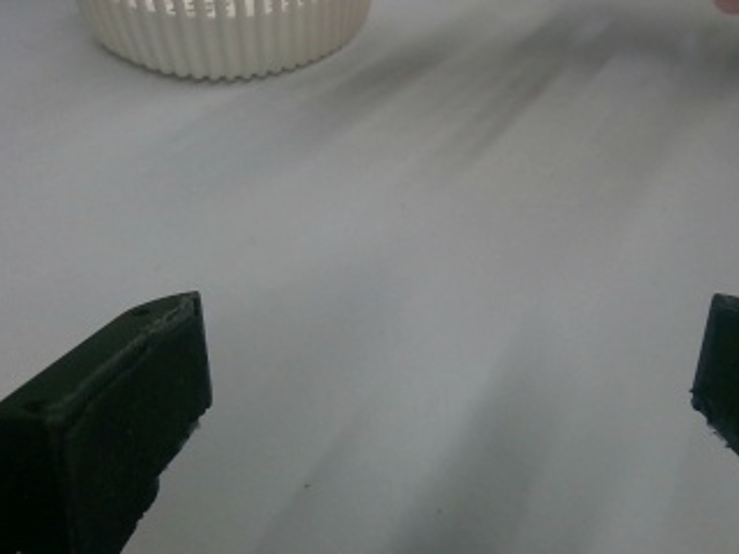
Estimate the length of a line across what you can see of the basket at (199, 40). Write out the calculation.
Actual span ~ 11.3 cm
Edge pixels: (100, 40), (347, 40)
Span in the image = 347 - 100 = 247 px
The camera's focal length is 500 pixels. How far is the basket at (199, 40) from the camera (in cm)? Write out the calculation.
Depth = focal length * actual span / span in the image = 500 * 11.3 / 247 = 22.9 cm
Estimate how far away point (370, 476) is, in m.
0.137
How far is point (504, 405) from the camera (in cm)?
15.6
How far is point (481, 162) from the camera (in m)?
0.226
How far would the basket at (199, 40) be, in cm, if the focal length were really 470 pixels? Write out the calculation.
Depth = focal length * actual span / span in the image = 470 * 11.3 / 247 = 21.5 cm
